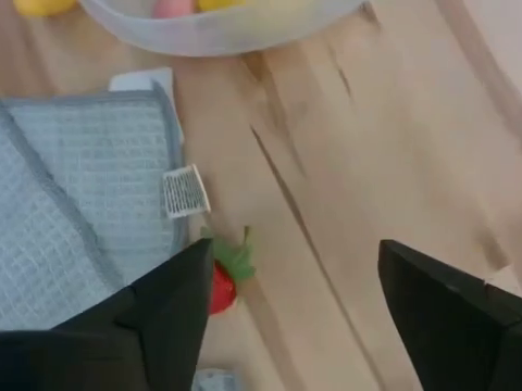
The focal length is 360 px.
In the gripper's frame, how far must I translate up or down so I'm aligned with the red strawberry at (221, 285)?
Down by 1.5 inches.
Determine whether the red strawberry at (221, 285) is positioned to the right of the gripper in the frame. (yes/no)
No.
